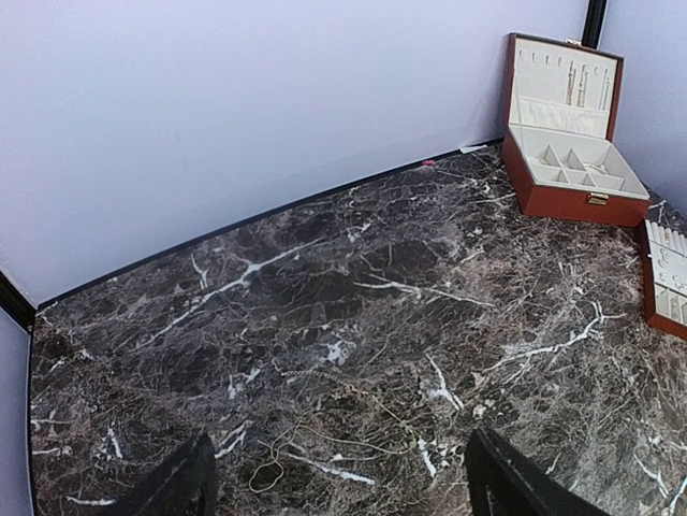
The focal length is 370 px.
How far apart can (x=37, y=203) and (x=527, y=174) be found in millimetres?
693

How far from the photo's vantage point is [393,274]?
448mm

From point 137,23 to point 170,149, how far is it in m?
0.17

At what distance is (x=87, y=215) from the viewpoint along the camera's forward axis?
42.7cm

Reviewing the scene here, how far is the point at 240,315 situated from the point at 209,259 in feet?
0.36

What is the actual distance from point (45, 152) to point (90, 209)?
0.343 ft

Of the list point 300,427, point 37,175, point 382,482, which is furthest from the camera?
point 37,175

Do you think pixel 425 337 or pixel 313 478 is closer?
pixel 313 478

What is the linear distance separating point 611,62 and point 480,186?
1.232 ft

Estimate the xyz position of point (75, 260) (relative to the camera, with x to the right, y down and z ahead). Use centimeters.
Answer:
(-38.8, 0.2, 45.8)

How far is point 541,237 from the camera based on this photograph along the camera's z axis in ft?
1.55

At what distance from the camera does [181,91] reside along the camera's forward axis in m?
0.39

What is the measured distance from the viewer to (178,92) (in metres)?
0.39

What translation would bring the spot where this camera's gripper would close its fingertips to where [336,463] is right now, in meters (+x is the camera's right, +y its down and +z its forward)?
(-0.001, 0.133, 0.209)

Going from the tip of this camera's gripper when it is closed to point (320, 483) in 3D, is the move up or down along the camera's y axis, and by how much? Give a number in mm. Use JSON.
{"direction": "down", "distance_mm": 147}

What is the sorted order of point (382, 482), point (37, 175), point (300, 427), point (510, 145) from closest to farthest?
point (382, 482) < point (300, 427) < point (37, 175) < point (510, 145)

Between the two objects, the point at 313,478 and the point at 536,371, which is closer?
the point at 313,478

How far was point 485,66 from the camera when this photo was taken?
21.44 inches

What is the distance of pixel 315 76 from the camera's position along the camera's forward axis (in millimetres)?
450

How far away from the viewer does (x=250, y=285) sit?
1.471 ft

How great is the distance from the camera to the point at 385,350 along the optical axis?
0.38 meters

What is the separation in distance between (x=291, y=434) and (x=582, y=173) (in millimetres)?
589

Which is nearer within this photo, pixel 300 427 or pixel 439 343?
pixel 300 427

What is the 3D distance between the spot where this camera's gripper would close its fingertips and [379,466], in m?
0.25

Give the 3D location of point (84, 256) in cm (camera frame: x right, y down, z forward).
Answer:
(-37.2, -0.4, 46.0)

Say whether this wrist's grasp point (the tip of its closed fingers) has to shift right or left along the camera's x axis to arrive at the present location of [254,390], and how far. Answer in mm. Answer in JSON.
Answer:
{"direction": "left", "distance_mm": 84}

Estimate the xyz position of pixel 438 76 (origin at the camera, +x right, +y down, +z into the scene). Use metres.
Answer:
(0.166, -0.291, 0.525)
